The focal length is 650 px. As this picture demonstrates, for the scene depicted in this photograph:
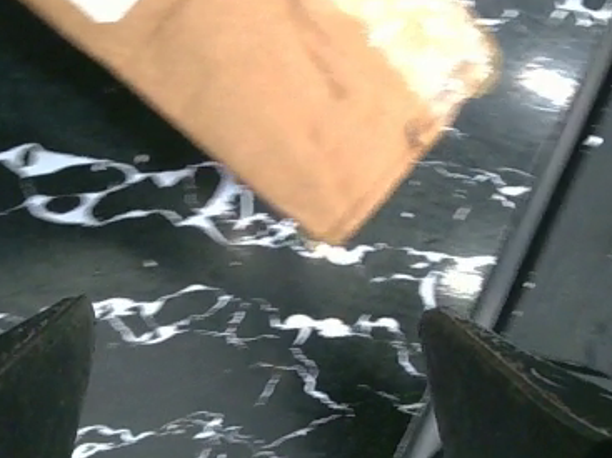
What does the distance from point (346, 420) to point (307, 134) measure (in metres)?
0.174

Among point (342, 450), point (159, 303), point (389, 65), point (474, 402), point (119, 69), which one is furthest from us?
point (342, 450)

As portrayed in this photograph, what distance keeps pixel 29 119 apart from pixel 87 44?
79mm

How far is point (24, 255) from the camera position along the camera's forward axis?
8.66 inches

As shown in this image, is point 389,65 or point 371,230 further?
point 371,230

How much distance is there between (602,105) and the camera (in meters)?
0.292

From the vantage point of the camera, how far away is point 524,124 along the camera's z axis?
11.02 inches

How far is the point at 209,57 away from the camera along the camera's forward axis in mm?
149

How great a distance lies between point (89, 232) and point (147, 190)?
2.5 centimetres

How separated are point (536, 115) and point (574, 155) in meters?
0.031

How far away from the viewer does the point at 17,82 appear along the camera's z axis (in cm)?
20.2

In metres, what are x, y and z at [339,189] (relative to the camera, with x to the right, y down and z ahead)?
(0.009, -0.011, 0.172)

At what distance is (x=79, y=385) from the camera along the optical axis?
0.130 metres

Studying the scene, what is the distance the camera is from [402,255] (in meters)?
0.278

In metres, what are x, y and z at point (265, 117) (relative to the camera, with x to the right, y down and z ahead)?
(-0.010, -0.027, 0.159)

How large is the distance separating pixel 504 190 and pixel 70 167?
0.180 meters

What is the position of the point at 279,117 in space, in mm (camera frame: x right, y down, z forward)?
(-7, -27, 160)

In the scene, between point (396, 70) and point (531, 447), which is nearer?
point (531, 447)

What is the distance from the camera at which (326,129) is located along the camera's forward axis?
0.541ft

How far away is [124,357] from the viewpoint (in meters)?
0.246

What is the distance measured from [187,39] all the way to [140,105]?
0.078 meters

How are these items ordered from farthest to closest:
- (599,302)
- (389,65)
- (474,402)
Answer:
(599,302) > (389,65) > (474,402)

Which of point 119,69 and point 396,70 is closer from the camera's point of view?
point 119,69
